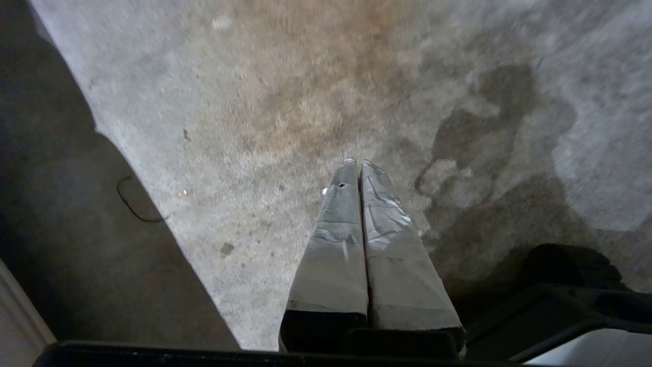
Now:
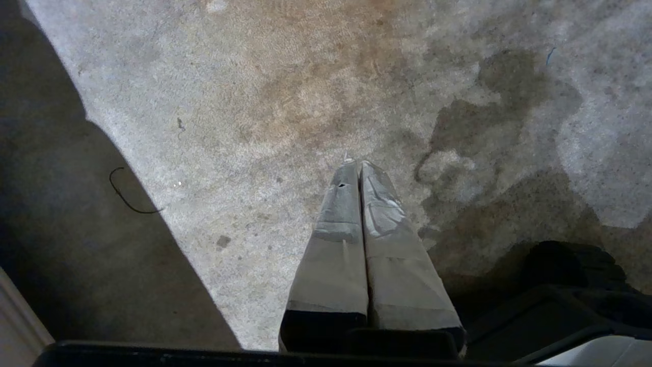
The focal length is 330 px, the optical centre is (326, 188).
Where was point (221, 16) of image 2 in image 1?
[226, 32]
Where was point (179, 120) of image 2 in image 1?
[185, 131]
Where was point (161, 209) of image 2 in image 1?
[166, 217]
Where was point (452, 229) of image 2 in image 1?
[450, 234]
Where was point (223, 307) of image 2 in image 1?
[226, 314]
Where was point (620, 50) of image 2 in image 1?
[606, 60]
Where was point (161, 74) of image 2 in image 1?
[168, 88]
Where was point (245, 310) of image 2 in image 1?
[248, 317]
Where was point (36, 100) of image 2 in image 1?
[49, 113]
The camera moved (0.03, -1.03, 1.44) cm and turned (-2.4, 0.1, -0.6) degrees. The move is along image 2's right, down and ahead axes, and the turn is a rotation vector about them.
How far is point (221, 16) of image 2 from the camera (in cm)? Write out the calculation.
Same point in image 1: (226, 32)
Lens distortion: small
With the camera's turn undone = (226, 32) rotated by (2.4, -0.1, 0.6) degrees = (225, 14)
Disparity in x = 225 - 221 = 4 px, too small to triangulate
Depth by eye ≈ 44.8 cm
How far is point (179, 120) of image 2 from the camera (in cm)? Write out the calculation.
Same point in image 1: (185, 131)
Lens distortion: small
With the camera's turn undone = (185, 131) rotated by (2.4, -0.1, 0.6) degrees = (184, 115)
Disparity in x = 184 - 179 = 5 px, too small to triangulate
Depth by eye ≈ 48.4 cm
